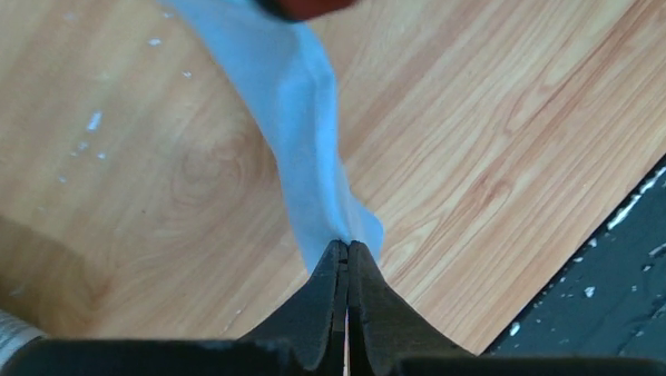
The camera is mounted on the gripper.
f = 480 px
How much distance separates the camera from the surface at x=507, y=155 (inches)? Answer in JSON. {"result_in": 8}
Of the two, the surface at x=516, y=68 and the surface at x=639, y=300, which one is farther back? Answer in JSON. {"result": "surface at x=639, y=300"}
From the camera's point of view, is the surface at x=365, y=338 or the surface at x=493, y=144 farther away? Answer in JSON. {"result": "surface at x=493, y=144"}
Could you estimate how far the surface at x=447, y=314 is from the camera (inches)? Answer in JSON. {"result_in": 9}
camera to the surface at x=606, y=46 distance pls
In inches, please. Answer in JSON. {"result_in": 8}
Compute the norm of the vector from the surface at x=507, y=155 to the surface at x=639, y=300. In inches, please. Answer in JSON. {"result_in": 5}
